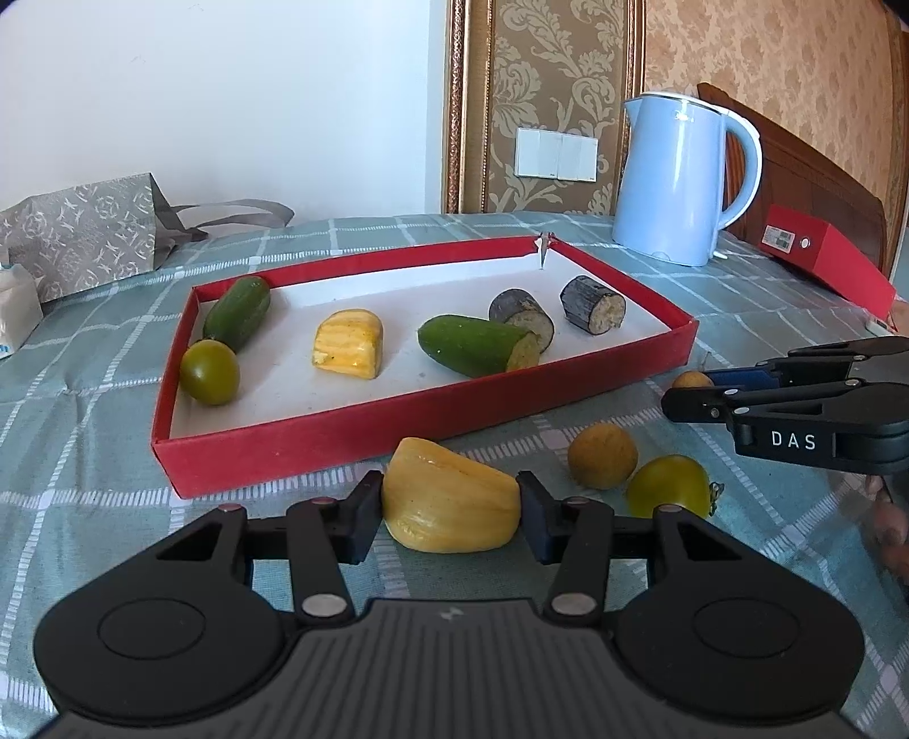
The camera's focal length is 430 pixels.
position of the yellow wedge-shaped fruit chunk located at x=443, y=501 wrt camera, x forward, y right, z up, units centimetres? [13.2, -0.2, -3.9]
